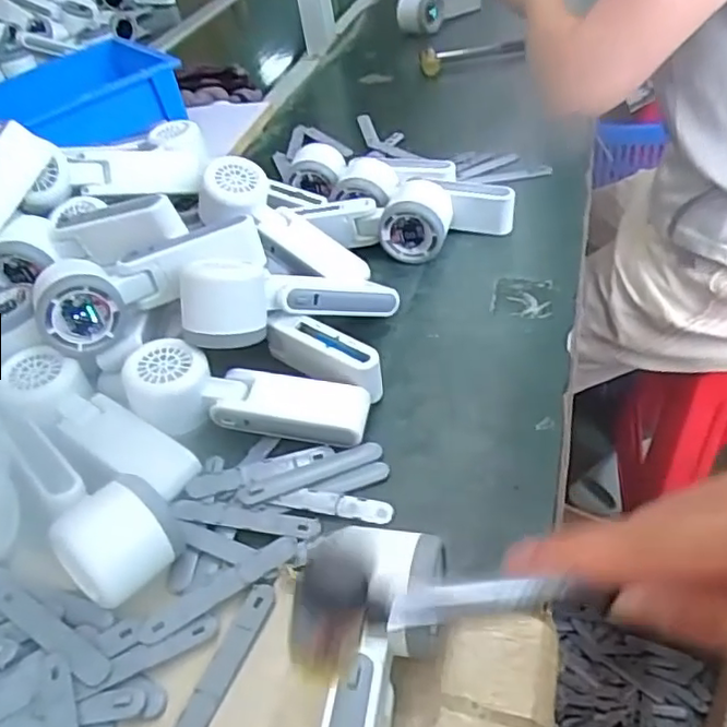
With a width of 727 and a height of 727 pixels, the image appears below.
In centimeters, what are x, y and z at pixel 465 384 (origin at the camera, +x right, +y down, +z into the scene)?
(7.3, 1.5, 48.4)

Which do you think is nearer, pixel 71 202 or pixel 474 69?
pixel 71 202

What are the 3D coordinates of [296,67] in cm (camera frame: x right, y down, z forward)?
(-10.5, -46.2, 105.9)

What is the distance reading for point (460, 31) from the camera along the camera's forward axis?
107.0cm

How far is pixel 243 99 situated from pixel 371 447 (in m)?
0.630

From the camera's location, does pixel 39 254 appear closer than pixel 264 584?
No

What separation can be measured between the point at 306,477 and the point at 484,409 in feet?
0.427

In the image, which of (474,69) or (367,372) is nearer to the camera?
(367,372)

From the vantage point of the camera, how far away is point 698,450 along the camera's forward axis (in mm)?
906

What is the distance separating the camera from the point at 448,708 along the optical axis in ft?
1.073

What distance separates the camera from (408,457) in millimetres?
447

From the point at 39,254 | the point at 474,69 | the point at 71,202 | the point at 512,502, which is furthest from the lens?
the point at 474,69

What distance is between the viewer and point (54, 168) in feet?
1.868

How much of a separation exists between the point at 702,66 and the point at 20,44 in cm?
106.1

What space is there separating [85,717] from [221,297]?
0.277 metres

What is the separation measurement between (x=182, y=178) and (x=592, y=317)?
54.0 cm

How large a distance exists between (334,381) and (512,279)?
19.0 centimetres

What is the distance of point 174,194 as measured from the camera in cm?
62.2

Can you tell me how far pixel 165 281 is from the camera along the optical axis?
0.494 meters

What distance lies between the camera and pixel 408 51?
40.70 inches

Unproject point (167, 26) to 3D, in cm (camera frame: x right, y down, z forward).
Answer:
(-43.2, -74.2, 149.4)

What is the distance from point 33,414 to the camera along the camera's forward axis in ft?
1.488

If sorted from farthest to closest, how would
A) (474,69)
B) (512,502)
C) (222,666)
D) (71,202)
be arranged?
(474,69) → (71,202) → (512,502) → (222,666)
